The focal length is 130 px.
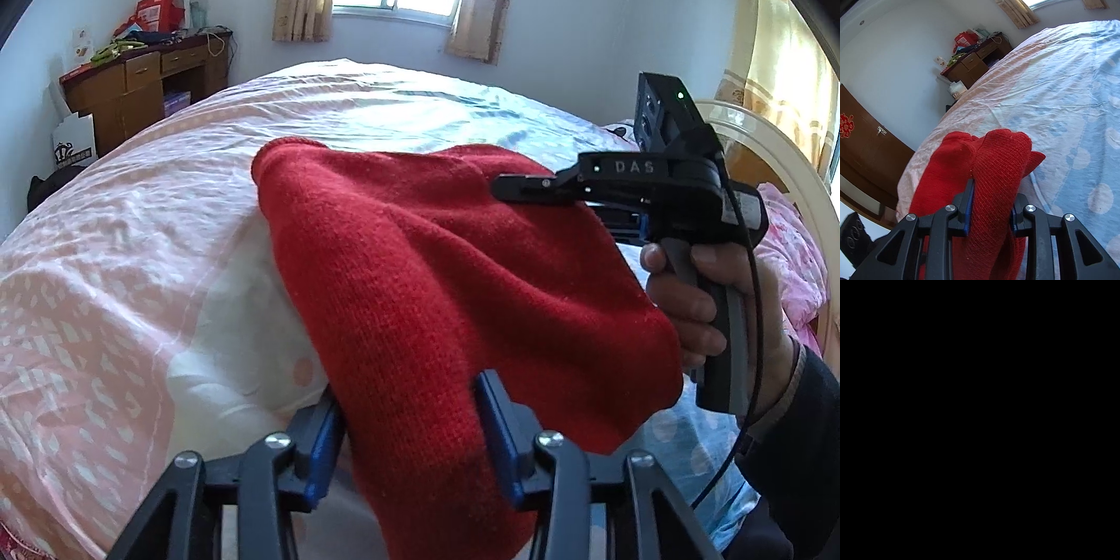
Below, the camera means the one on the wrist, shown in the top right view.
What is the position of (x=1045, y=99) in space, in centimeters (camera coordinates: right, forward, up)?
(11.7, 21.1, 7.6)

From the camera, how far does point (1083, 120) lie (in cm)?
13.1

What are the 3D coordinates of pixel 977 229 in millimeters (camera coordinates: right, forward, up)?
(-2, 71, -57)

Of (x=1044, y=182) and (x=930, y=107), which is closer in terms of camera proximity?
(x=1044, y=182)

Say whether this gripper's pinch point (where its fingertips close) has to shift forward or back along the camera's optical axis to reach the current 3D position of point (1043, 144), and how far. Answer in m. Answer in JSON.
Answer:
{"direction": "forward", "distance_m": 0.033}

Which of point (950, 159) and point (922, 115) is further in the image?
point (922, 115)

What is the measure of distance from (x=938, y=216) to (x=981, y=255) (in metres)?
0.042

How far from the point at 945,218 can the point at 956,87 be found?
6.592ft

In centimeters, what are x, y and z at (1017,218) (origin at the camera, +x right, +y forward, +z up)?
(2.2, 6.6, -4.7)

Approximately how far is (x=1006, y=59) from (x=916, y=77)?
1.662 meters

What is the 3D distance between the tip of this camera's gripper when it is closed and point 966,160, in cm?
7.2

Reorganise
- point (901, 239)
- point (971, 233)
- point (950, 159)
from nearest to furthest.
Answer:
point (901, 239) < point (971, 233) < point (950, 159)

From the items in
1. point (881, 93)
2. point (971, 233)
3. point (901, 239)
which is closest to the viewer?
point (901, 239)

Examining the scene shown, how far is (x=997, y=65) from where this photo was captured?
0.569 m

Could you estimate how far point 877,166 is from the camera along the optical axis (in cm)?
143.1

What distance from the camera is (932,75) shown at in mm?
1805

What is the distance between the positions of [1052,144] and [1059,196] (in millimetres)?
69

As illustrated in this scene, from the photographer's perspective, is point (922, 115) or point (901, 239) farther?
point (922, 115)

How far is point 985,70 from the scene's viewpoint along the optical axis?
1680 millimetres

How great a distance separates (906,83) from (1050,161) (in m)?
2.083

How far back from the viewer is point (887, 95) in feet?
4.855

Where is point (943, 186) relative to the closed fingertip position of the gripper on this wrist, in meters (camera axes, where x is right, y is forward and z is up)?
(-0.065, 0.058, -0.023)

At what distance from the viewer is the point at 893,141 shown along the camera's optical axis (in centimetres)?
152.8

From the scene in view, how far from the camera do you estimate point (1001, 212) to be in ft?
0.243

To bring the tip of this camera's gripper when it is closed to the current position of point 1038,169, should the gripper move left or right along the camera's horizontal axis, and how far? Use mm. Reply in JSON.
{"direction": "right", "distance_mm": 59}

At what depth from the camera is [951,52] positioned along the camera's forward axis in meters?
1.888

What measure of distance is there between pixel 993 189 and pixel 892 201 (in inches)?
90.21
